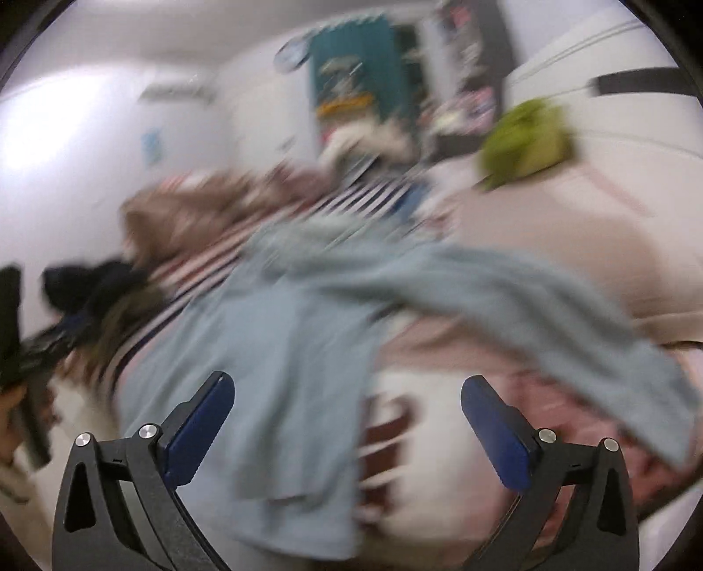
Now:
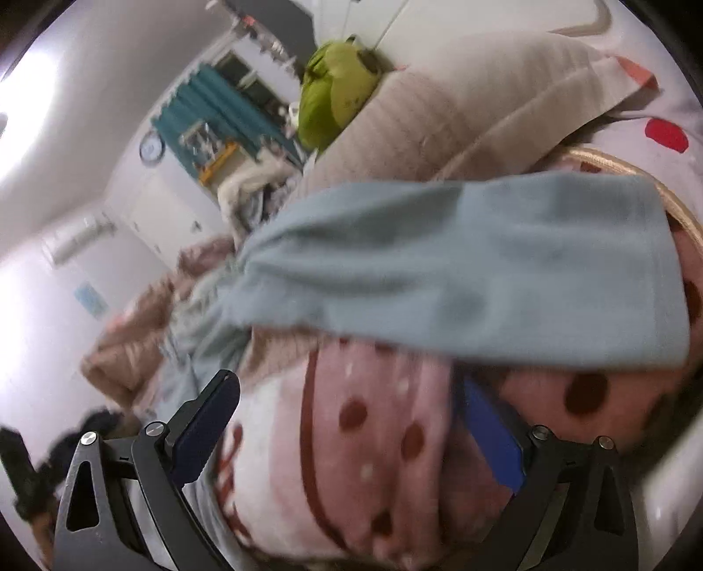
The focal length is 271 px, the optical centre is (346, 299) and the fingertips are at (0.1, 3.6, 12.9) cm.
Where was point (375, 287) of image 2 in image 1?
[594, 364]
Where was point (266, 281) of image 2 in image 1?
[502, 299]
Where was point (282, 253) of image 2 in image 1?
[538, 293]
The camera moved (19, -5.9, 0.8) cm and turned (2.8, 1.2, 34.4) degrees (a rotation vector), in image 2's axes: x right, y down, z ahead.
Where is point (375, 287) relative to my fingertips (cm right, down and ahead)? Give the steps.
Match in image 1: (594, 364)
Lens distortion: too large to triangulate
Depth by eye ≈ 15.4 cm
Right of the camera = (x − centre x) × depth ÷ focal length = (375 − 346) × 15.4 ÷ 271 = 1.6 cm
Down from the camera = (y − centre y) × depth ÷ focal length = (287 − 299) × 15.4 ÷ 271 = -0.7 cm
From the fingertips = (right, down, depth) − fingertips = (1.6, -0.7, 15.4) − (0.1, 3.6, 12.9) = (1.5, -4.3, 2.5) cm
Would closing now pinch that exact spot? no
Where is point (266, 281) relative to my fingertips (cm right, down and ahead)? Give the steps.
Match in image 1: (502, 299)
Lens distortion: too large to triangulate
Depth by eye ≈ 22.6 cm
Right of the camera = (x − centre x) × depth ÷ focal length = (266 − 346) × 22.6 ÷ 271 = -6.7 cm
Down from the camera = (y − centre y) × depth ÷ focal length = (281 − 299) × 22.6 ÷ 271 = -1.5 cm
From the fingertips = (right, down, depth) − fingertips = (-6.7, -1.5, 22.6) − (0.1, 3.6, 12.9) = (-6.8, -5.1, 9.7) cm
Would closing now pinch that exact spot? no
